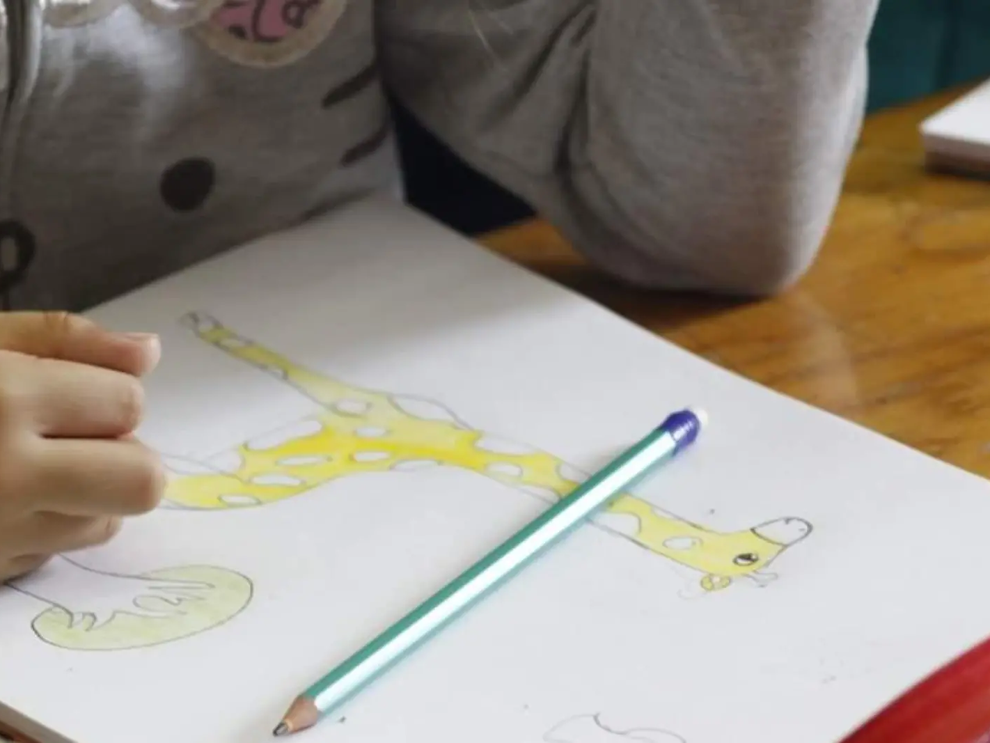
Seen from the camera, the green striped pencil located at (492, 572) lies at a depth of 0.703 m.
